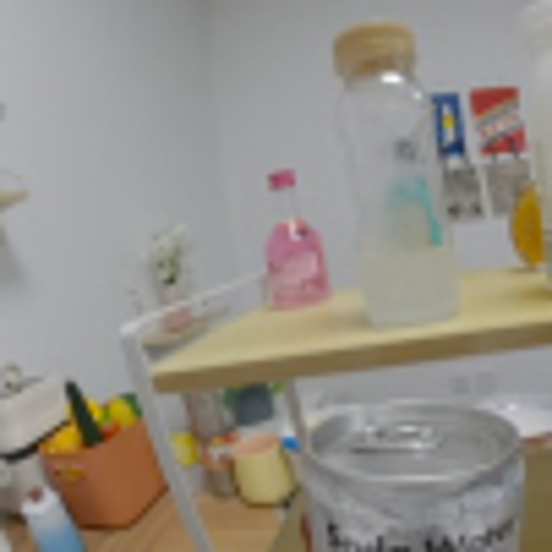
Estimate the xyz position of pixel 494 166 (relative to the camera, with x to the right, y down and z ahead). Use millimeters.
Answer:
(878, -482, 1811)

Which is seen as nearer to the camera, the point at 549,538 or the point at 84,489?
the point at 549,538

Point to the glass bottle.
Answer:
(390, 177)

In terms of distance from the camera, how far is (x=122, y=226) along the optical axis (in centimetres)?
145.5

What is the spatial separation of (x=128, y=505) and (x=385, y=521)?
2.380 ft

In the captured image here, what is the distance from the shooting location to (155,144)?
1686mm

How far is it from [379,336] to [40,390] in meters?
0.783

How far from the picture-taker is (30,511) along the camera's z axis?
0.578m

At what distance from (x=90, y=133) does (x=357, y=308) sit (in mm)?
1301

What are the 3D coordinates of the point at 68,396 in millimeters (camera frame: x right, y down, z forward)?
(-317, 160, 645)

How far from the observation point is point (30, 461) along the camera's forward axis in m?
0.691

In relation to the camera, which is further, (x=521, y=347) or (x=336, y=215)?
(x=336, y=215)

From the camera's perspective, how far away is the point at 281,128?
209.0 cm

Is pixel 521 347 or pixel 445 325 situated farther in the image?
pixel 445 325

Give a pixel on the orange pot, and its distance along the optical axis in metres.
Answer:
(106, 467), 0.661 metres

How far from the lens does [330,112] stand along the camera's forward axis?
2010mm

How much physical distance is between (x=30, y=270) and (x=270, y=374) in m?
1.055

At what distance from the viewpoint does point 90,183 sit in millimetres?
1321

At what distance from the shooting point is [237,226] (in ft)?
7.259
